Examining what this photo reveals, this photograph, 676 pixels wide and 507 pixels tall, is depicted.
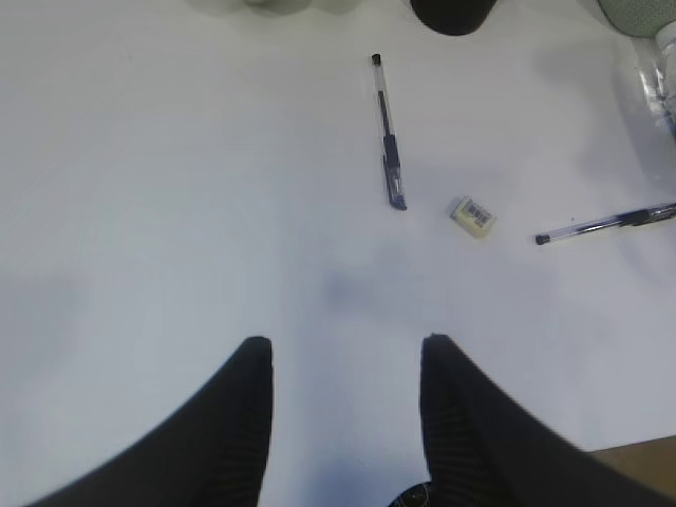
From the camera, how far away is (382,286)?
0.406 m

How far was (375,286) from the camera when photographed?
15.95 inches

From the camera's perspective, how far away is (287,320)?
384 mm

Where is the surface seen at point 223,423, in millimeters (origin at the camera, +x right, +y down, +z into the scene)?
(-18, 29, 82)

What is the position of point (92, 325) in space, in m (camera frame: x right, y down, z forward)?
(-0.168, 0.061, 0.357)

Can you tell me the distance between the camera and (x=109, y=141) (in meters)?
0.401

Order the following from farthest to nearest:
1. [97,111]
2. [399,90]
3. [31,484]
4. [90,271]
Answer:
[399,90] → [97,111] → [90,271] → [31,484]

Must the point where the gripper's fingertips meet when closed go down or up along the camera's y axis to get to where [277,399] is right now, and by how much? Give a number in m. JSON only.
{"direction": "down", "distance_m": 0.083}

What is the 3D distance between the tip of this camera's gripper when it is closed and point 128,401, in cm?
27.8

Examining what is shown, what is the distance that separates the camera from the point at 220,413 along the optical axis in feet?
0.278

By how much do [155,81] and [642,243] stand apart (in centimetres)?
44.1

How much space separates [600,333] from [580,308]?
0.024 metres

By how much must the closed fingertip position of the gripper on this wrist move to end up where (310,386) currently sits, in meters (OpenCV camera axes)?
(-0.023, 0.075, 0.252)

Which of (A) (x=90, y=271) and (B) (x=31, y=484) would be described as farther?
(A) (x=90, y=271)

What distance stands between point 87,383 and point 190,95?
0.232 metres

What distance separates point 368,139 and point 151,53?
193 mm

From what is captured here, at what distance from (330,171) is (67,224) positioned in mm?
200

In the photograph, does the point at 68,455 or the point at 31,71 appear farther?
the point at 31,71

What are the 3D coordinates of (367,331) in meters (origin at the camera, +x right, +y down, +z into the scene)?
(0.022, 0.072, 0.393)

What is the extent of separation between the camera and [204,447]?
0.246ft

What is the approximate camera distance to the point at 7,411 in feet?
1.090

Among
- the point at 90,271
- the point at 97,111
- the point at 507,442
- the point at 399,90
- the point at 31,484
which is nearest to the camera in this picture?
the point at 507,442

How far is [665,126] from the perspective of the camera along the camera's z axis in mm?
515

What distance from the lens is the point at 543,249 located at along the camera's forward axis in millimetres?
444

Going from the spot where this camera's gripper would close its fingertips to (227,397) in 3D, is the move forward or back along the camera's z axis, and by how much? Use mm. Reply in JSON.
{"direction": "back", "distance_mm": 31}

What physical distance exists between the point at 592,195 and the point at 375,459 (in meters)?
0.299

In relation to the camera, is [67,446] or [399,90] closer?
[67,446]
